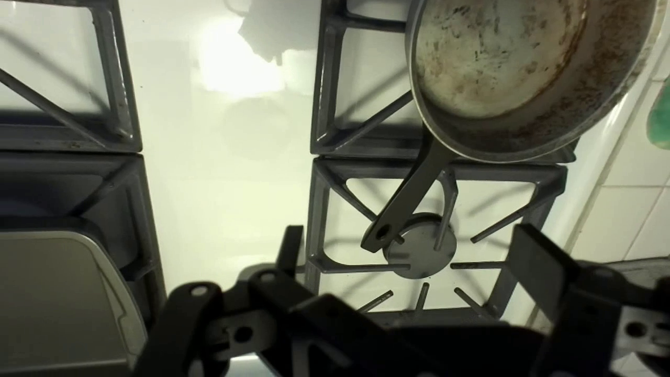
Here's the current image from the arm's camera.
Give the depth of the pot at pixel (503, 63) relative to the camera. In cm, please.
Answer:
30.1 centimeters.
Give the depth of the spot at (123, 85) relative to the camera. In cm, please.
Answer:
29.0 centimeters.
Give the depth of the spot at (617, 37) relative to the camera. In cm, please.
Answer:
27.0 centimeters.
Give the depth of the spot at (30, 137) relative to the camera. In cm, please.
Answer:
29.4 centimeters.
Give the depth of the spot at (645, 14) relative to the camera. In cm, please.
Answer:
25.3 centimeters.
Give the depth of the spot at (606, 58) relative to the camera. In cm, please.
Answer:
27.7 centimeters.
